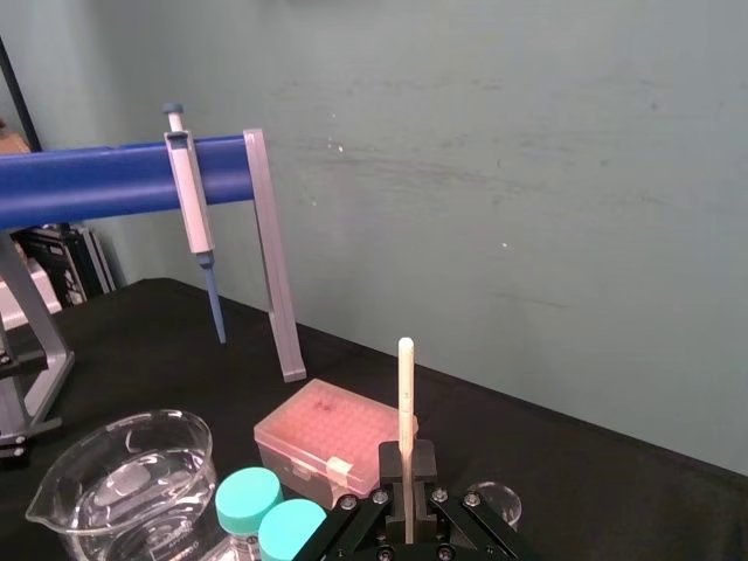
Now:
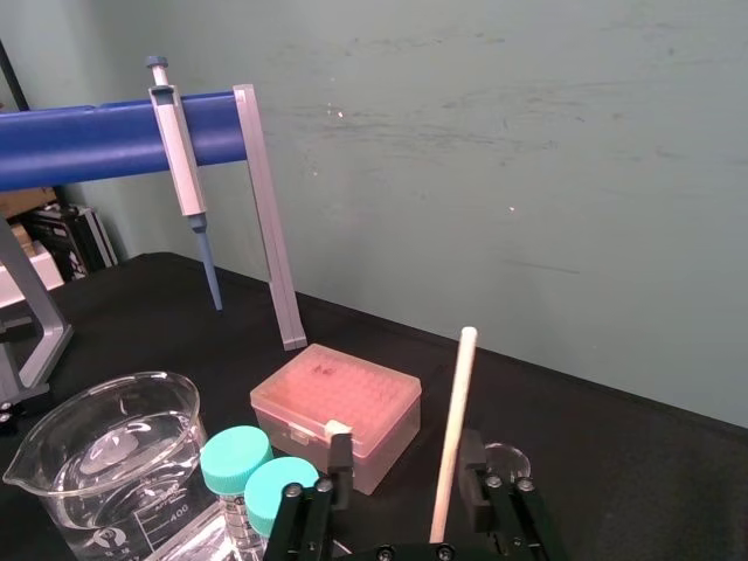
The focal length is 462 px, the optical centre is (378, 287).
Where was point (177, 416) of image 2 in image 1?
[190, 454]
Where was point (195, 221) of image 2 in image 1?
[203, 258]
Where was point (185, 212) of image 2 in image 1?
[194, 249]
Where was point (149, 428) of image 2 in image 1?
[158, 459]
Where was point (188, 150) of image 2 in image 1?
[199, 191]
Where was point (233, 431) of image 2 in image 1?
[246, 472]
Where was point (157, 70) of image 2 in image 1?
[172, 117]
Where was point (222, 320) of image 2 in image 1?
[223, 352]
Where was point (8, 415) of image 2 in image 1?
[22, 449]
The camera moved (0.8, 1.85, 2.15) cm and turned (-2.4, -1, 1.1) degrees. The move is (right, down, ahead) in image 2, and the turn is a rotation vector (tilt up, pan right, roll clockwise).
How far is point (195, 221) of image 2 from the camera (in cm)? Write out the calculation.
Same point in image 1: (203, 258)
Lens distortion: small
Corrected for the turn = (203, 258) rotated by (2.4, 1, -1.1) degrees = (211, 242)
Shift in y = 242 - 221 = 21 px
Pixels from centre = 242 - 287 = -45 px
Depth = (focal length * move down - pixels from centre * move ahead) / shift = (462 * 1.85 - (-45) * 2.15) / 21 = (854.7 - (-96.75)) / 21 = 951.45 / 21 = 45.3 cm
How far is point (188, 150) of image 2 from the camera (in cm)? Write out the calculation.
Same point in image 1: (199, 191)
Lens distortion: small
Corrected for the turn = (199, 191) rotated by (2.4, 1, -1.1) degrees = (205, 175)
Shift in y = 175 - 150 = 25 px
Pixels from centre = 175 - 287 = -112 px
Depth = (focal length * move down - pixels from centre * move ahead) / shift = (462 * 1.85 - (-112) * 2.15) / 25 = (854.7 - (-240.8)) / 25 = 1095.5 / 25 = 43.8 cm
